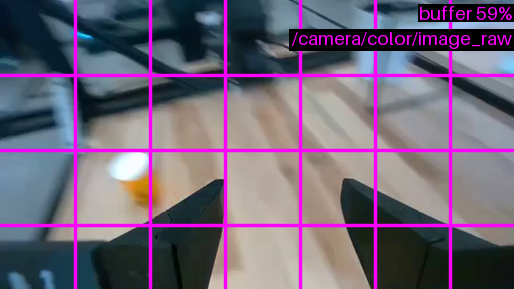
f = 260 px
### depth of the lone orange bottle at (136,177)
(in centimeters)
32 cm.

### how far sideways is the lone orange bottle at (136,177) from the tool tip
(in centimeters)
Left by 17 cm.

